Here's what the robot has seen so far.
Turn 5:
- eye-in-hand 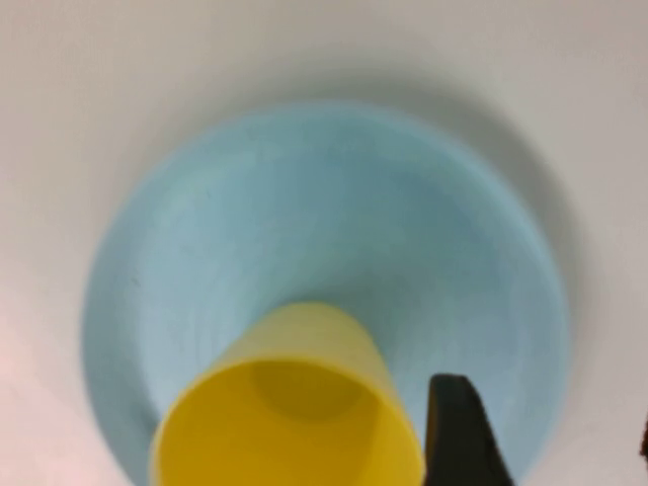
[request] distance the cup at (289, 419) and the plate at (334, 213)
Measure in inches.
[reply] 4 inches.
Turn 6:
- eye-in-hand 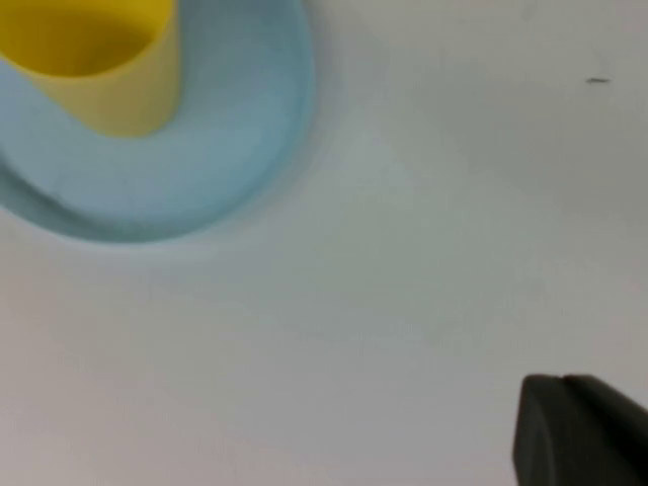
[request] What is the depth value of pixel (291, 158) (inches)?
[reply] 13 inches.
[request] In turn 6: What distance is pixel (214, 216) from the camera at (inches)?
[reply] 13 inches.
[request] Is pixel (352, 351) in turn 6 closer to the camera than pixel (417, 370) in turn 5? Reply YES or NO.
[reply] NO.
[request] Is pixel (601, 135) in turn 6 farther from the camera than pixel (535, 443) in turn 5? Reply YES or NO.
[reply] YES.
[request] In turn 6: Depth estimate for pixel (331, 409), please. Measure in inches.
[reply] 13 inches.
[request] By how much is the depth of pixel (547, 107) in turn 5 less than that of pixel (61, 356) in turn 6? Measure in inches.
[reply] 3 inches.
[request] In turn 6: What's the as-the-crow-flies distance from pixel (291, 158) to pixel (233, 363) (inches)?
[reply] 5 inches.
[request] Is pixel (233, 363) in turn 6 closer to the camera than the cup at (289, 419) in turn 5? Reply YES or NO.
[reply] NO.
